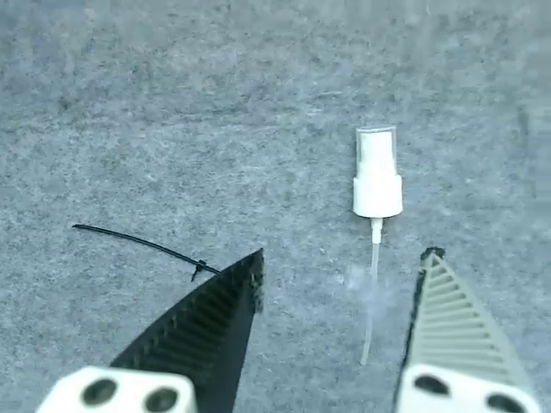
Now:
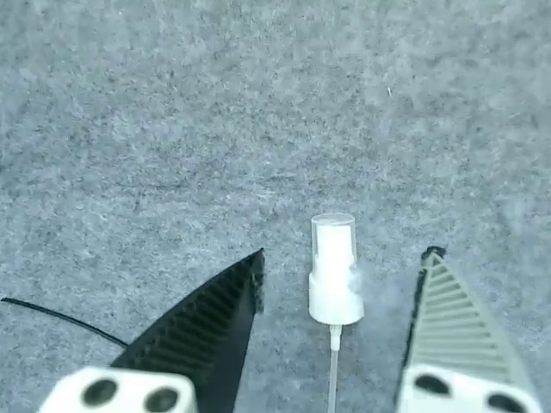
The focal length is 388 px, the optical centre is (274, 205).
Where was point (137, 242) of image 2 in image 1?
[195, 164]
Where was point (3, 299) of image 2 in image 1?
[73, 226]
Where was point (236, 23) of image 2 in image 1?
out of view
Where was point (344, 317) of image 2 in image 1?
[385, 212]
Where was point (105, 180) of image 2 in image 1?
[165, 109]
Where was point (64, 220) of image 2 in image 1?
[127, 149]
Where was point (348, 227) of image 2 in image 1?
[389, 133]
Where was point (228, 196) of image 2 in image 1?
[278, 116]
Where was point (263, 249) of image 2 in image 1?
[310, 163]
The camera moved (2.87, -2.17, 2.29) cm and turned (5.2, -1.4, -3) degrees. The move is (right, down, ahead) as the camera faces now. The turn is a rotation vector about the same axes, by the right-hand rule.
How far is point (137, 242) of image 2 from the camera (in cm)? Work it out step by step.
In image 1: (195, 164)
Lens distortion: small
Without the rotation = (195, 164) rotated by (-5.2, 1.4, 3) degrees = (207, 196)
Shift in x = 207 - 137 = 70 px
Pixels from centre = 207 - 274 = -67 px
Depth = (focal length * move right - pixels from centre * move ahead) / shift = (388 * 2.87 - (-67) * 2.29) / 70 = (1113.56 - (-153.43)) / 70 = 1266.99 / 70 = 18.1 cm
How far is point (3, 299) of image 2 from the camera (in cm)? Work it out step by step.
In image 1: (73, 226)
Lens distortion: small
Without the rotation = (73, 226) rotated by (-5.2, 1.4, 3) degrees = (82, 251)
Shift in x = 82 - 3 = 79 px
Pixels from centre = 82 - 274 = -192 px
Depth = (focal length * move right - pixels from centre * move ahead) / shift = (388 * 2.87 - (-192) * 2.29) / 79 = (1113.56 - (-439.68)) / 79 = 1553.24 / 79 = 19.7 cm
